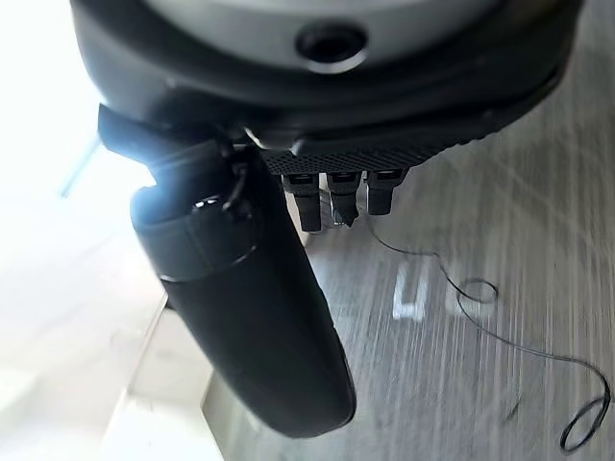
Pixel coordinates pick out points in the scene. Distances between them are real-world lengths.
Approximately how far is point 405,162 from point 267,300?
0.06 metres

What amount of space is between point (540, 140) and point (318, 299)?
42.93 inches

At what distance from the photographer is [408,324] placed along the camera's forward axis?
1.01 metres

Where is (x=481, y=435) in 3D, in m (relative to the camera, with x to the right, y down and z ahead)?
(0.419, 0.457, 0.685)

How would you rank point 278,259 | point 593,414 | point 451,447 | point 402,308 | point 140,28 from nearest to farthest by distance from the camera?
1. point 140,28
2. point 278,259
3. point 593,414
4. point 451,447
5. point 402,308

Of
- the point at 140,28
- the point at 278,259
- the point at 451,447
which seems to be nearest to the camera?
the point at 140,28

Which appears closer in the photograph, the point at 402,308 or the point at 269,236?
the point at 269,236

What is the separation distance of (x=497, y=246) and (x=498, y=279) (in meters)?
0.10

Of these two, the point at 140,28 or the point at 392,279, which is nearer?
the point at 140,28

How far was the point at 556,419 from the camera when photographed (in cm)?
57.7

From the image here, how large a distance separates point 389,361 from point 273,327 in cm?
108.3

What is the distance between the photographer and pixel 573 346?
0.60 meters

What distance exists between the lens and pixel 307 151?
6.6cm

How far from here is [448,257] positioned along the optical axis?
38.49 inches

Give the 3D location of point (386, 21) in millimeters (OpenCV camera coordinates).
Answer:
(13, -35, 46)

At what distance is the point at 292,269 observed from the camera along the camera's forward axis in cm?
6.5

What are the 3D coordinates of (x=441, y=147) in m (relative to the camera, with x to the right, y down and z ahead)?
(0.034, -0.023, 0.071)

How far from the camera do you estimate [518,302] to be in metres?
0.73

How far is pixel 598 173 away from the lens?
2.245 feet

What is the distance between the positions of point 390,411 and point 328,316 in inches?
41.26

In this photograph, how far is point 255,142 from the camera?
6.2cm

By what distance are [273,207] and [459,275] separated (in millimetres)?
985

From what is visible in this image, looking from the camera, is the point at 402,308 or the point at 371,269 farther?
the point at 371,269
